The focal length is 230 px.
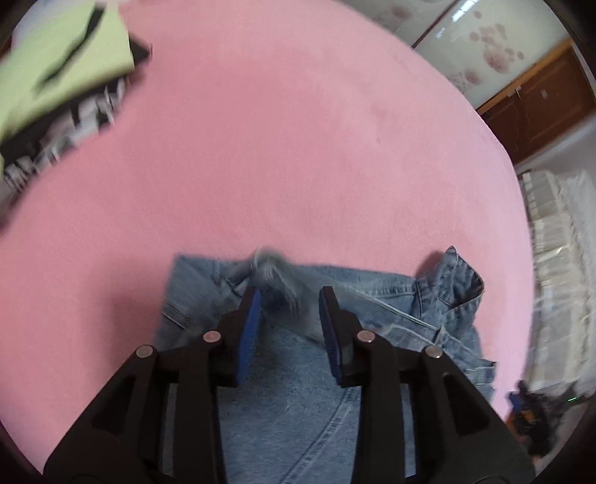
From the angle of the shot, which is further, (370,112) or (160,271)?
(370,112)

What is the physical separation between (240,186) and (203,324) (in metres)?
0.135

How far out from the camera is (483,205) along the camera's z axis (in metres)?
0.441

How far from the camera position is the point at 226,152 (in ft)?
0.756

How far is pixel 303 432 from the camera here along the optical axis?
0.499ft

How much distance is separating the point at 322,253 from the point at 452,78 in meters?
2.192

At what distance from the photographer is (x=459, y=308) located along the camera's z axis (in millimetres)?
259

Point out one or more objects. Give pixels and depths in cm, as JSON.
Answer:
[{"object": "pink bed cover", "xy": [279, 149], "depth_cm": 25.5}]

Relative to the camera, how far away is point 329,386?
17.6 cm

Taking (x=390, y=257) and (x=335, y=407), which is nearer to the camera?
(x=335, y=407)

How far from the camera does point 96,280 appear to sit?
0.145m

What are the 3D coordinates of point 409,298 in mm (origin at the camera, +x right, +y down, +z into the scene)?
(140, 71, 237)

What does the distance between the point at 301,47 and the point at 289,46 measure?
0.031m

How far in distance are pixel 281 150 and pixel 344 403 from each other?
0.281 meters

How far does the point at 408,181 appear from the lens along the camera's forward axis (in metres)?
0.325

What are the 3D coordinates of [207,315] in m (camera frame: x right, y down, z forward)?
(-0.066, 0.062, 0.165)

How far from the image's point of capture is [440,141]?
17.86 inches
